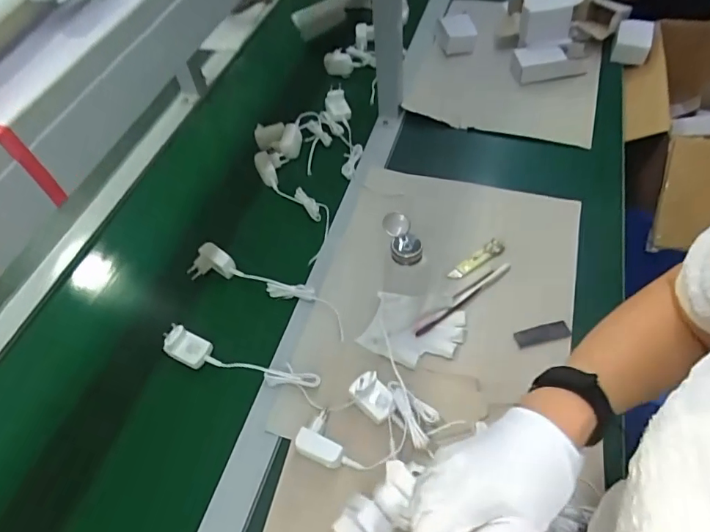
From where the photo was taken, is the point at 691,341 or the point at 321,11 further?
the point at 321,11

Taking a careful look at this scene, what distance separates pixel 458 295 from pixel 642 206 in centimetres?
50.7

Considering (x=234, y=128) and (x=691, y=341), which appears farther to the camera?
(x=234, y=128)

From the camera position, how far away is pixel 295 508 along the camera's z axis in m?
0.596

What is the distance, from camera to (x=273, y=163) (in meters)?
0.882

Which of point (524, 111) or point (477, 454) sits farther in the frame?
point (524, 111)

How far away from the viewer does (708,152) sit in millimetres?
885

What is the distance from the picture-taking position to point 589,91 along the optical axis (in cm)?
109.0

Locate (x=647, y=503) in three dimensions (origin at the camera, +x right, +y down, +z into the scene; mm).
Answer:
(172, 140, 284)

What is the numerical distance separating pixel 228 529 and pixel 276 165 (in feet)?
1.928

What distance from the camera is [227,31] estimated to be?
1.149 metres

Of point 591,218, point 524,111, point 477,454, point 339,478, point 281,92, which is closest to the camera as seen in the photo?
point 477,454

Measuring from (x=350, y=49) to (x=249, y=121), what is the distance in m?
0.357

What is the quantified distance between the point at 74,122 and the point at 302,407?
825mm

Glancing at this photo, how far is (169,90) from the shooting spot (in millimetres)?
1051

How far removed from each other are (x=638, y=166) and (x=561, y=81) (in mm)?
247

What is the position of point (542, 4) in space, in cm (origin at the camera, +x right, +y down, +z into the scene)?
(38.9, -54.3, 100.4)

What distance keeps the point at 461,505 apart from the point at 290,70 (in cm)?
105.2

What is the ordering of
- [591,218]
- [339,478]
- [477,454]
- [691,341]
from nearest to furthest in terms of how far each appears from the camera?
1. [477,454]
2. [691,341]
3. [339,478]
4. [591,218]

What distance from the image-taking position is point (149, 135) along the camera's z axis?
111.6 cm

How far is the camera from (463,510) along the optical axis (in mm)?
305

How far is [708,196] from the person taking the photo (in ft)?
2.988

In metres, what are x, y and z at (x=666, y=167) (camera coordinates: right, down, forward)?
(0.568, -0.180, 0.882)
